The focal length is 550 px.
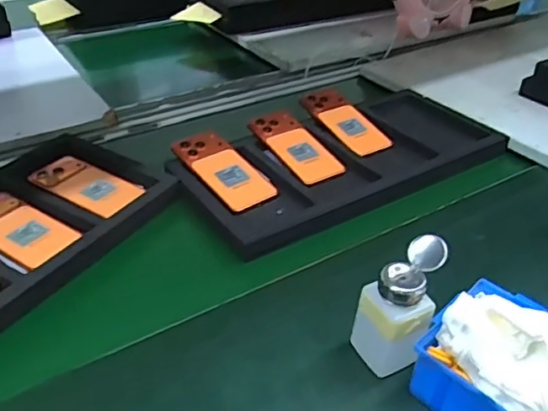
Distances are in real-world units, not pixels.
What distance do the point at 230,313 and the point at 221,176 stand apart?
24.3cm

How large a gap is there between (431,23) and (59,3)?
842mm

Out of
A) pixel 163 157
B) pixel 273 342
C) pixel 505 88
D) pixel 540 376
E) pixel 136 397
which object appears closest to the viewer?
pixel 540 376

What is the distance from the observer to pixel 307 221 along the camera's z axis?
0.674 m

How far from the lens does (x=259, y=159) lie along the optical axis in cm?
77.5

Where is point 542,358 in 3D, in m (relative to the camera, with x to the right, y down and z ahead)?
(0.213, 0.121, 0.439)

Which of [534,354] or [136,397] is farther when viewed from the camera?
[136,397]

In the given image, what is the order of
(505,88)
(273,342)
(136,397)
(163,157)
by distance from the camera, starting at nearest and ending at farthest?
(136,397), (273,342), (163,157), (505,88)

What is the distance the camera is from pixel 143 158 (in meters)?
0.776

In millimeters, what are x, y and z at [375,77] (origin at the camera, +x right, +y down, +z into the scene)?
(190, -240, 1042)

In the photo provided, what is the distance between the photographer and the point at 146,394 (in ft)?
1.594

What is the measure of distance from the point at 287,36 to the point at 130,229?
65.9 cm

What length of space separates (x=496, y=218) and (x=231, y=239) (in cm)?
31.8

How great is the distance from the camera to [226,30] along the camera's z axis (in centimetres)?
115.1

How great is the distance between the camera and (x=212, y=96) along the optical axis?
962mm

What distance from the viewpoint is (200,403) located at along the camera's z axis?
0.482m

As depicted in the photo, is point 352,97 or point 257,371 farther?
point 352,97

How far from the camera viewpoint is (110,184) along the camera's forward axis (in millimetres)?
734

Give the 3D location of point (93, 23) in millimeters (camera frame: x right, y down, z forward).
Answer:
(-409, -414, 1259)

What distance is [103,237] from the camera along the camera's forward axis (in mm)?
638

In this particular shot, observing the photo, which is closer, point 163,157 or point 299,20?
point 163,157

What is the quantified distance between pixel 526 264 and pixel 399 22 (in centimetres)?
66.5

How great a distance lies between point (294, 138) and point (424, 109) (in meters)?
0.243
